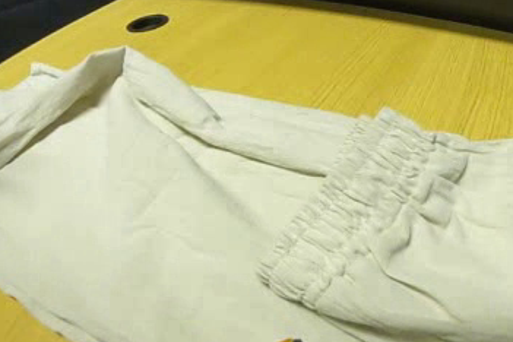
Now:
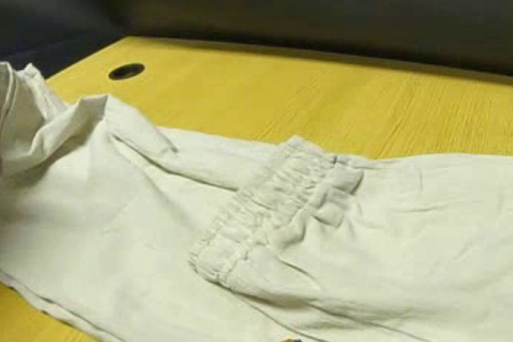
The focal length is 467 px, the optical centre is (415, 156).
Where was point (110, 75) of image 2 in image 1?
[128, 27]
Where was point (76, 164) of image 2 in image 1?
[90, 132]
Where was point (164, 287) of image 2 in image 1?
[222, 304]
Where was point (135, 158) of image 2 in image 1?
[167, 128]
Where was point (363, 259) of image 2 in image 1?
[483, 269]
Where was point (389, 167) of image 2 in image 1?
[495, 151]
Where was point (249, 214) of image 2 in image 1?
[342, 212]
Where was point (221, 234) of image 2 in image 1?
[305, 240]
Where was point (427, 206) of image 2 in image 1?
out of view
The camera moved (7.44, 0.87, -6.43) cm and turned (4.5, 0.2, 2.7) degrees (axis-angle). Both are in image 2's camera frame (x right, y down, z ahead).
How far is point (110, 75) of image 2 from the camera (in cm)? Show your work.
Match in image 1: (128, 27)
Lens distortion: too large to triangulate
Estimated depth ≈ 62.2 cm
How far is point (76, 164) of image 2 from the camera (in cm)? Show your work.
Match in image 1: (90, 132)
Lens distortion: too large to triangulate
Estimated depth ≈ 38.3 cm
